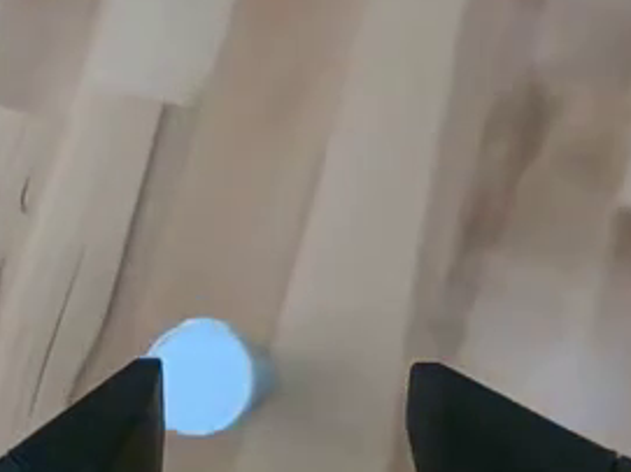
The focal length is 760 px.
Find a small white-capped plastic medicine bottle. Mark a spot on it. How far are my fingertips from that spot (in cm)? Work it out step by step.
Where the fingertips would meet: pixel (291, 391), depth ≈ 11.0 cm
Small white-capped plastic medicine bottle: pixel (208, 375), depth ≈ 17.3 cm
Ahead = object depth - fingertip depth = 17.3 - 11.0 = 6.3 cm
Right of the fingertips ≈ -1.3 cm
Down from the fingertips ≈ 0.7 cm
Distance = √(ahead² + right² + down²) = √(6.3² + (-1.3)² + 0.7²) = 6.5 cm
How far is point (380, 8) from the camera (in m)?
0.24
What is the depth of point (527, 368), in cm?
21.9
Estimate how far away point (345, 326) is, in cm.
23.0
